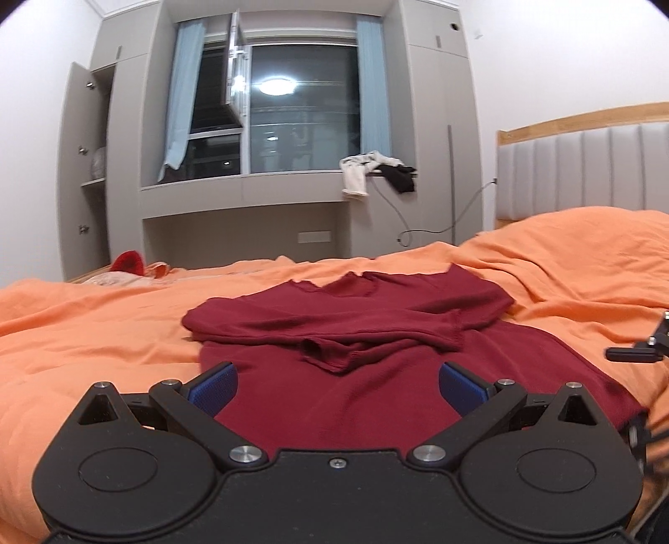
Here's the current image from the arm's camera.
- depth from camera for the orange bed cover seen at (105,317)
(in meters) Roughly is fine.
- 0.5 metres.
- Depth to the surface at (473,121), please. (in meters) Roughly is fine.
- 2.0 metres.
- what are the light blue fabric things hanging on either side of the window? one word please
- curtains
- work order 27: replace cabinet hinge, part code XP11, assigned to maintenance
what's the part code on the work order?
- it's XP11
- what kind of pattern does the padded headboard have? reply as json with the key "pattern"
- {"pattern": "vertical channels"}
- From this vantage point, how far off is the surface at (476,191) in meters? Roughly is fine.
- 2.1 metres.
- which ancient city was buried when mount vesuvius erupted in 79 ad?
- pompeii
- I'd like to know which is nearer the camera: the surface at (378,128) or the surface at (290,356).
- The surface at (290,356).
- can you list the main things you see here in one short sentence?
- there's a bed with an orange cover, a dark red top laid on it, a padded headboard, grey cabinets, a window with blue curtains, and black gripper parts.
